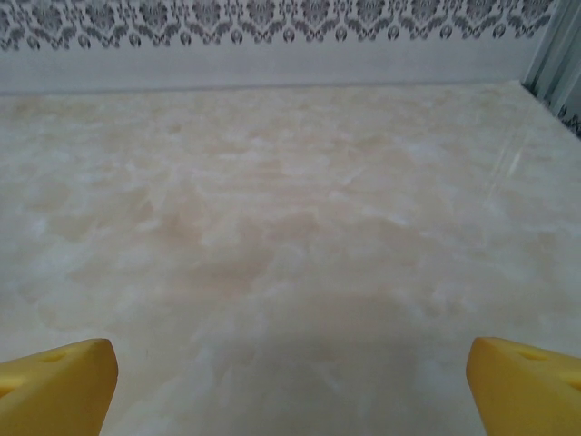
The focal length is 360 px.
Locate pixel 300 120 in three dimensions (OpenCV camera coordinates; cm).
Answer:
(1.0, -10.0, 35.2)

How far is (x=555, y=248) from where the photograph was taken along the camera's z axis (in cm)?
22.9

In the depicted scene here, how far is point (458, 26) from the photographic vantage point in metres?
0.40

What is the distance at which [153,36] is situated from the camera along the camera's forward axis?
1.335 ft

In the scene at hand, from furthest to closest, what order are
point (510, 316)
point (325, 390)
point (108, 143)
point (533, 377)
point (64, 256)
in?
point (108, 143) > point (64, 256) > point (510, 316) > point (325, 390) > point (533, 377)

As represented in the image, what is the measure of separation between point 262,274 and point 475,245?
0.14 meters

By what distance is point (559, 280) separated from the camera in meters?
0.21

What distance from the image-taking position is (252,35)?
0.41 m

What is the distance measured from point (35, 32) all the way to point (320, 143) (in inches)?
14.15

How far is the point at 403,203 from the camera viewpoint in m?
0.26

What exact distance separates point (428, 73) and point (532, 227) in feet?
0.87

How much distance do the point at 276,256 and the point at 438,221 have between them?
0.12 m

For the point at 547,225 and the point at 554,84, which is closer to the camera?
the point at 547,225

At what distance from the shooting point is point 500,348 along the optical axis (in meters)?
0.08

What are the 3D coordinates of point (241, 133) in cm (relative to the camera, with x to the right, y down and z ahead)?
(-4.6, -8.4, 33.8)

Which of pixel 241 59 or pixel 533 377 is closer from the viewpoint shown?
pixel 533 377

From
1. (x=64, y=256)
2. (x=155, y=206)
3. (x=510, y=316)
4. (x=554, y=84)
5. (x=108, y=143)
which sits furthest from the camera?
(x=554, y=84)

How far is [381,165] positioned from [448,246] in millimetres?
93

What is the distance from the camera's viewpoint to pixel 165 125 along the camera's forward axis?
351 millimetres

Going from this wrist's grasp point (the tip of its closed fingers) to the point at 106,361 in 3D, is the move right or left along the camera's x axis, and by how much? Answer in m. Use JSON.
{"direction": "left", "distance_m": 0.047}

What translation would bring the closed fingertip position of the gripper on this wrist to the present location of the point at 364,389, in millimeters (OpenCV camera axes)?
(35, 45, 77)

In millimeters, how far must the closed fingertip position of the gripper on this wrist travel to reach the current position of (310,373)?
93

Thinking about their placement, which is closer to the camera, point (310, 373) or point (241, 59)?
point (310, 373)

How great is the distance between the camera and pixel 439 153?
12.05 inches

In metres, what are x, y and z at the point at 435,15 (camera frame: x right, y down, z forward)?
(0.161, -0.229, 0.393)

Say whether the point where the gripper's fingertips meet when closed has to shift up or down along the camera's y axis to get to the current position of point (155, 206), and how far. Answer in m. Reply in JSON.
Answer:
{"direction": "up", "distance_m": 0.047}

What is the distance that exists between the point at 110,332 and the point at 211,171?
0.15 m
